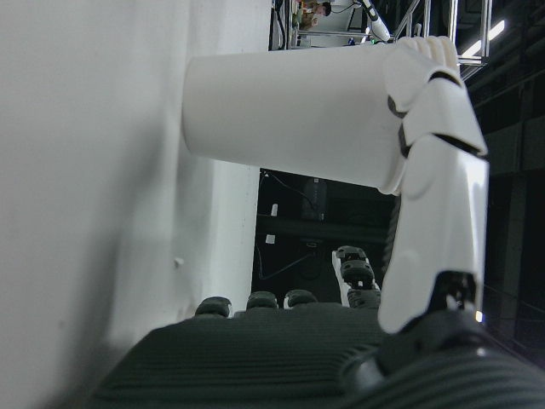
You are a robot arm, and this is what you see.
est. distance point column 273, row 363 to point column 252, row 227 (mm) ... 448
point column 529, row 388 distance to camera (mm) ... 61
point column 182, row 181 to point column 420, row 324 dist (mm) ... 151
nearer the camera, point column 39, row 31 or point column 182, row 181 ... point column 39, row 31
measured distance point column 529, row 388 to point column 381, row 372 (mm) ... 24
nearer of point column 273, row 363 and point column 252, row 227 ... point column 273, row 363
